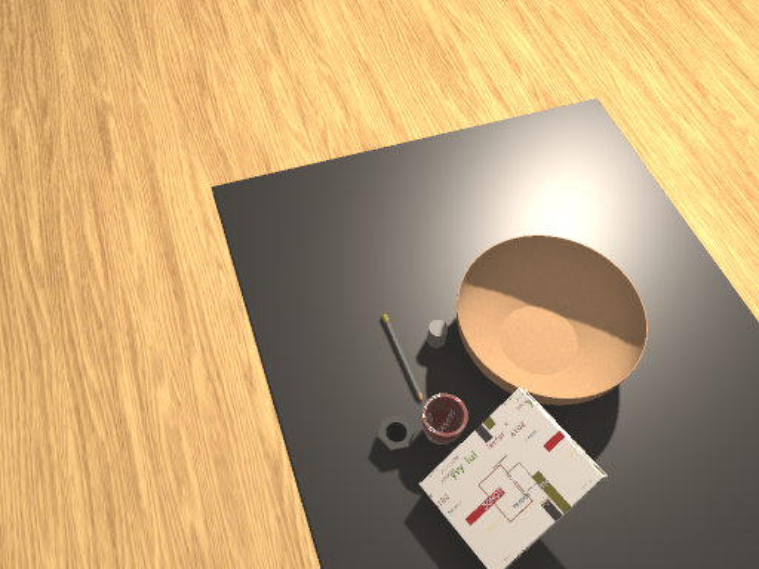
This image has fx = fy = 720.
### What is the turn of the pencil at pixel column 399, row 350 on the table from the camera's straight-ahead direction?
24°

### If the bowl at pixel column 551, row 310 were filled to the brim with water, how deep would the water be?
2.8 in

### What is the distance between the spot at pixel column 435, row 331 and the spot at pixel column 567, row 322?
7.1 in

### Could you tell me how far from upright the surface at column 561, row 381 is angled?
64°

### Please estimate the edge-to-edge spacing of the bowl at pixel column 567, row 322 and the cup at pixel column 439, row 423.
1.7 in

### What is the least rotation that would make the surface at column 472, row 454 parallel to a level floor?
31°

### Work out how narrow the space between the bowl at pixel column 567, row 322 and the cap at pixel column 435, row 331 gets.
0.7 in

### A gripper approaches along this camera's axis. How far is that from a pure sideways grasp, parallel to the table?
57°

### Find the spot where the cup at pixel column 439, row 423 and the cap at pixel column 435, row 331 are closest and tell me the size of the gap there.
3.4 in

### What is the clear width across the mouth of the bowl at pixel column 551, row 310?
8.8 in

